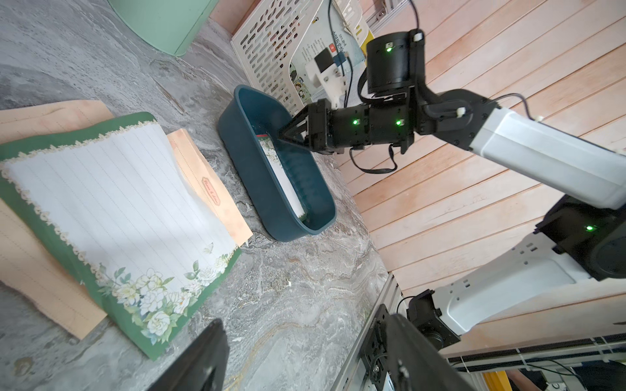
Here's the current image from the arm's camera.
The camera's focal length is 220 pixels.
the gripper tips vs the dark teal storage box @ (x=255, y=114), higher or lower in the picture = lower
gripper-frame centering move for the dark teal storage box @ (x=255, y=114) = left: 9 centimetres, then up: 4 centimetres
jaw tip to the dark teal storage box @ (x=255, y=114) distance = 37 centimetres
